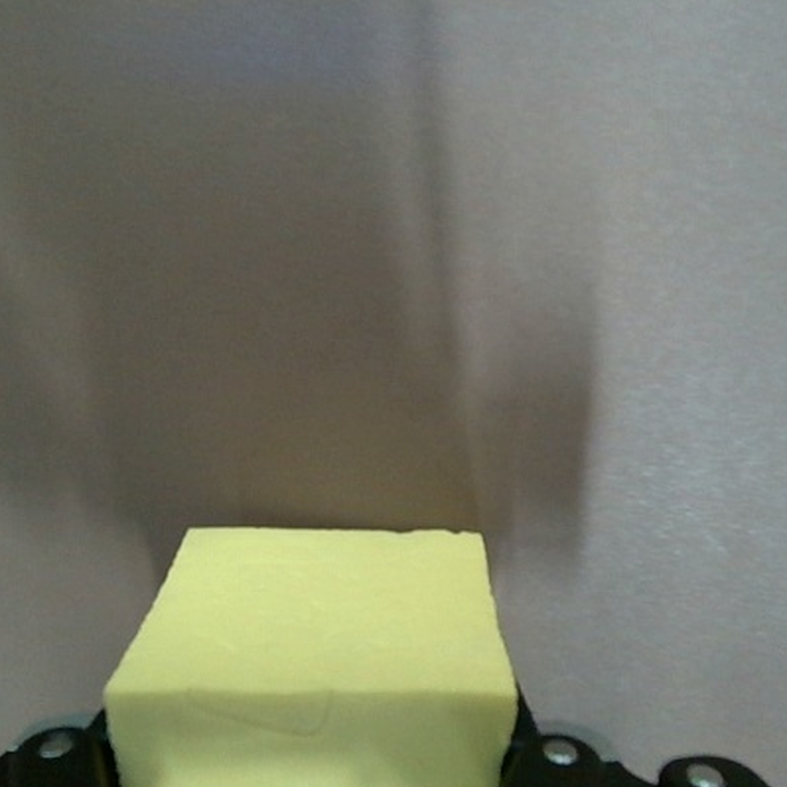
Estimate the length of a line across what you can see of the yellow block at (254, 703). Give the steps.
Physical span ≈ 5.8 cm
Endpoints: (105, 703), (515, 703)
Apparent span = 515 - 105 = 410 px
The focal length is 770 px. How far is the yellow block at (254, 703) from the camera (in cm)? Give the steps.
Depth = focal length × physical span / apparent span = 770 × 5.8 / 410 = 10.9 cm
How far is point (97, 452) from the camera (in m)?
0.171
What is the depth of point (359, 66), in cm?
14.1
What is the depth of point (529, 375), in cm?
15.2
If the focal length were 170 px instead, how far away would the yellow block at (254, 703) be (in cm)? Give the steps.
Depth = focal length × physical span / apparent span = 170 × 5.8 / 410 = 2.4 cm
